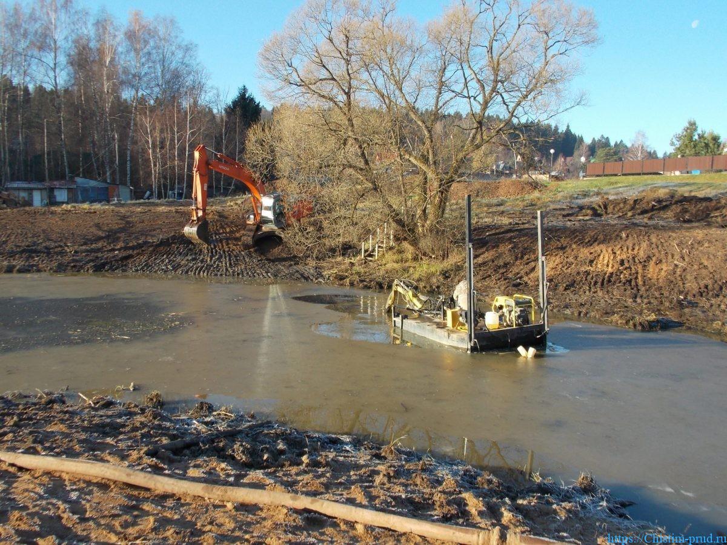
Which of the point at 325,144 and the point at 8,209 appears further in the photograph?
the point at 8,209

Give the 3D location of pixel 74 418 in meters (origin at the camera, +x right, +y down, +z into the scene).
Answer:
(-3.46, 1.75, 6.92)

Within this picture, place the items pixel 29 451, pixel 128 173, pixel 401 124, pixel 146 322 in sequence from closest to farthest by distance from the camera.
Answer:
1. pixel 29 451
2. pixel 146 322
3. pixel 401 124
4. pixel 128 173

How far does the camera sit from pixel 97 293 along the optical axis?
1805 cm

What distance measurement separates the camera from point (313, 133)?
22.7 m

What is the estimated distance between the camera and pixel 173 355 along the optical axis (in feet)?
37.1

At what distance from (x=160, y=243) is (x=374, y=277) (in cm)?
1053

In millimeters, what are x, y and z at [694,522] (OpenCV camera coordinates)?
(3211, 2430, 5594)

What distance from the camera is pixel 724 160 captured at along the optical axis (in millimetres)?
46094

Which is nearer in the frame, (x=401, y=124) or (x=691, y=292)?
(x=691, y=292)

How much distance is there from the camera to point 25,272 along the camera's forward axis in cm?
2205

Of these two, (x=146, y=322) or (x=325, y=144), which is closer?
(x=146, y=322)

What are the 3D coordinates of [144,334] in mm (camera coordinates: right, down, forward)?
(-4913, 1393, 12938)

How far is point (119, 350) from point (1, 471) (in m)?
6.78

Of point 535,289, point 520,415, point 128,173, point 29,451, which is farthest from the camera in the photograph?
point 128,173

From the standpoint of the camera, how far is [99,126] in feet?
164

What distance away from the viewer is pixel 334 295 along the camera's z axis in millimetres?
19453

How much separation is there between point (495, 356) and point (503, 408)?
120 inches

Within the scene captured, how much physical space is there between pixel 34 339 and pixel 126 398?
15.6 ft

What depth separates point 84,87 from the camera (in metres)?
50.2

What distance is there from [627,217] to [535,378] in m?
19.1

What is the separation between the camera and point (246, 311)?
16.1 m

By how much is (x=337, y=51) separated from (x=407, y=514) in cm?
2001
